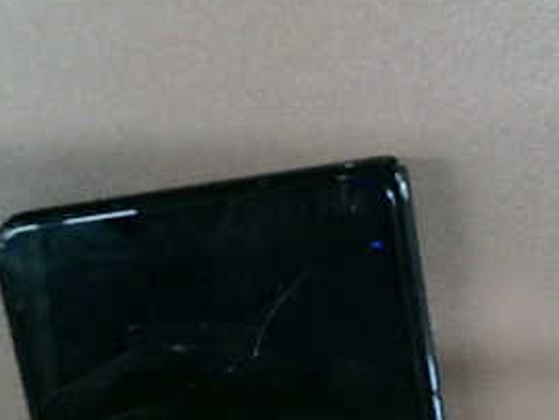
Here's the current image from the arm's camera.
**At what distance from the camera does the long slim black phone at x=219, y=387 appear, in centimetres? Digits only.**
13.5

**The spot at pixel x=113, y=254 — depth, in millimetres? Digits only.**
135

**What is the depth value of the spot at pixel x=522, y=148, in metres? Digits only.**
0.137

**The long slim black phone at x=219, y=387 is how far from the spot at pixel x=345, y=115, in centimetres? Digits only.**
5.1

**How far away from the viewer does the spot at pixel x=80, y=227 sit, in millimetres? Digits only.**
136

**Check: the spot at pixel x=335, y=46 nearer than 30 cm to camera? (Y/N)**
Y

